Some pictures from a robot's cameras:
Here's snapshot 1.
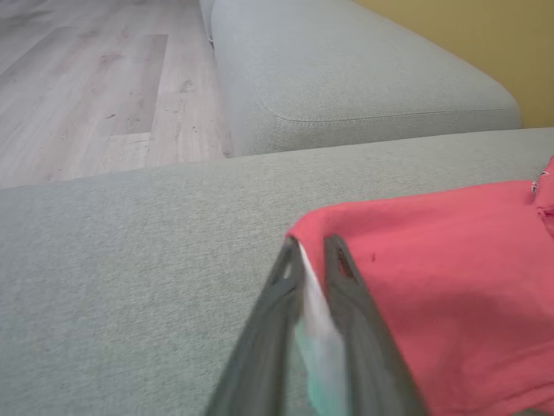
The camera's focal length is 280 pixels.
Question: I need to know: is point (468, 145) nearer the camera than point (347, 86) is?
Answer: yes

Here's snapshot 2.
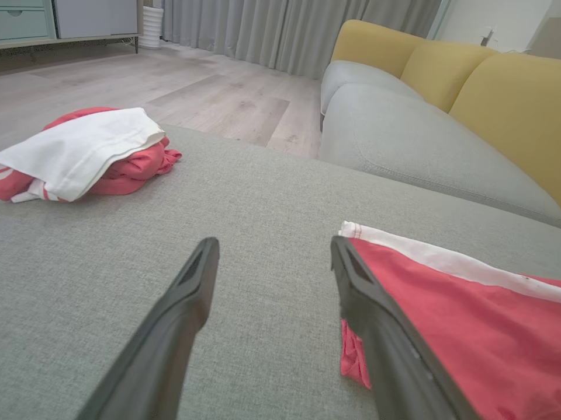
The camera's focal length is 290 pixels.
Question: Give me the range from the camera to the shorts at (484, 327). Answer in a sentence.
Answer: Relative to the camera, the shorts at (484, 327) sit at a depth of 0.222 metres.

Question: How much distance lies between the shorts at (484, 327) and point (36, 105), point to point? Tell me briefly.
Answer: The shorts at (484, 327) and point (36, 105) are 1.763 metres apart.

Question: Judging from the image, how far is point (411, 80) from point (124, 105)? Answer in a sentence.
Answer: A string stretched from point (411, 80) to point (124, 105) would measure 2.016 metres.

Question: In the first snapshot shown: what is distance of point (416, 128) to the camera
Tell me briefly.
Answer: The scene depth at point (416, 128) is 0.459 metres.

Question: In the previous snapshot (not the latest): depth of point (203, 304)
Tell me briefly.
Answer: The depth of point (203, 304) is 0.166 metres.

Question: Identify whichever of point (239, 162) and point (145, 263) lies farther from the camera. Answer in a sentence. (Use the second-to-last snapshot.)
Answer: Of point (239, 162) and point (145, 263), the one with the larger depth is point (239, 162).

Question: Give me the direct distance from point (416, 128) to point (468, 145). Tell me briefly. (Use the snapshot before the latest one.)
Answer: The Euclidean distance from point (416, 128) to point (468, 145) measures 0.166 metres.

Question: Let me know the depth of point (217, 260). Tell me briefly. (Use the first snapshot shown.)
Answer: The range from the camera to point (217, 260) is 0.189 metres.

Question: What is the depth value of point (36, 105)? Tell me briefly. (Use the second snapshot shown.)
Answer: Looking through the camera, point (36, 105) is about 1.273 metres away.

